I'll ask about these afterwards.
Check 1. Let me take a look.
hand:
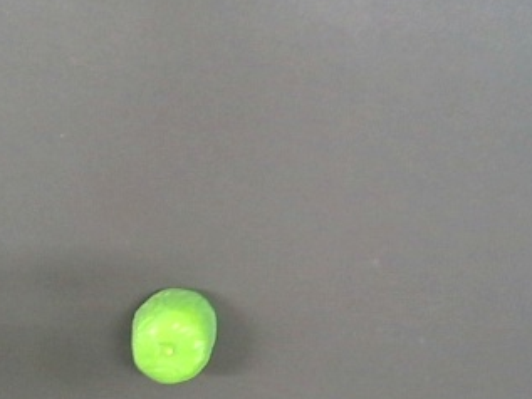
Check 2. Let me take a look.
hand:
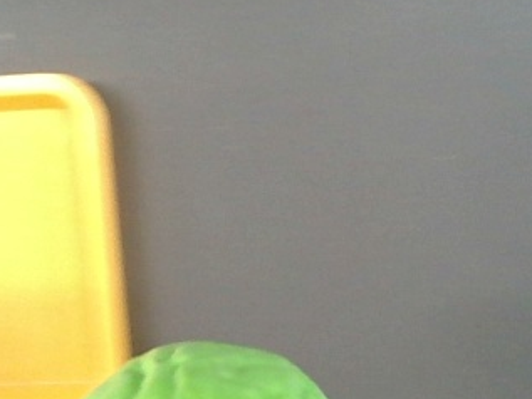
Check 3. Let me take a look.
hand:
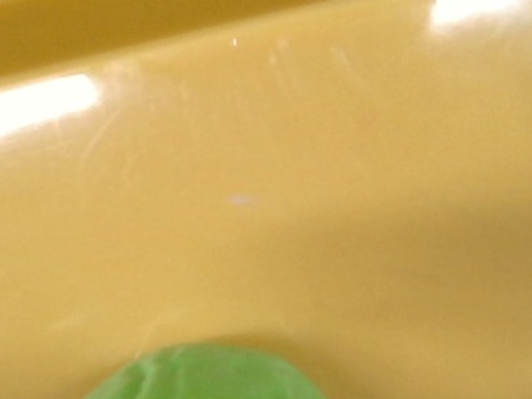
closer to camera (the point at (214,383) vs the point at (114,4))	the point at (214,383)
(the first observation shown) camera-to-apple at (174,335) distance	0.519 m
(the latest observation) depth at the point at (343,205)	0.169 m
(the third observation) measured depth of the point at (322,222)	0.169 m
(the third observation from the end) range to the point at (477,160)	0.568 m
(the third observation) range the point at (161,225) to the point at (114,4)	0.055 m
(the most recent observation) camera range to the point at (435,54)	0.169 m
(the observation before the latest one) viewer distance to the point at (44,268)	0.491 m
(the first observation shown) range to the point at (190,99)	0.549 m
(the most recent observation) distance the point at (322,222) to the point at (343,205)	0.007 m
